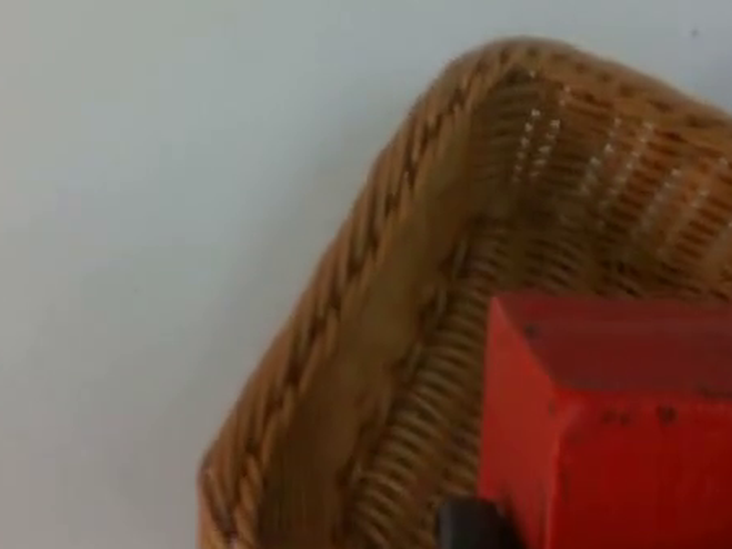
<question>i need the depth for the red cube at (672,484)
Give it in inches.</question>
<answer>3.8</answer>
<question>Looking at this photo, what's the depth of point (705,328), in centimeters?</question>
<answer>13.0</answer>
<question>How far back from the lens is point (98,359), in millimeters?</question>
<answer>320</answer>
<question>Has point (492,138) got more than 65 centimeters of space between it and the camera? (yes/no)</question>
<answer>No</answer>
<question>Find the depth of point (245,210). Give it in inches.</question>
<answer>13.7</answer>
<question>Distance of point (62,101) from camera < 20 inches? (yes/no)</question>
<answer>Yes</answer>
